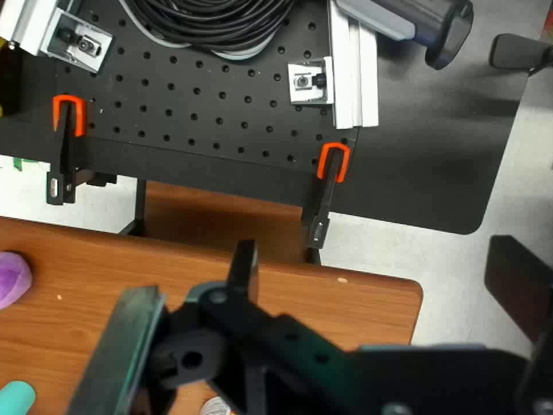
- Compare the depth of the spot at (241, 26) and the black bench seen at (218, 155); which is closer to the camera?
- The spot at (241, 26).
- Compare the depth of the spot at (448, 276) and the wooden table seen at (298, 294); which is closer to the camera?
- The wooden table seen at (298, 294).
- Compare the depth of the spot at (345, 271) and the spot at (478, 314); which is closer to the camera?
- The spot at (345, 271).
- Compute the depth of the spot at (375, 210) in camera coordinates.
- 44.7 cm.
- please estimate depth for the spot at (132, 134)
- 43.5 cm.
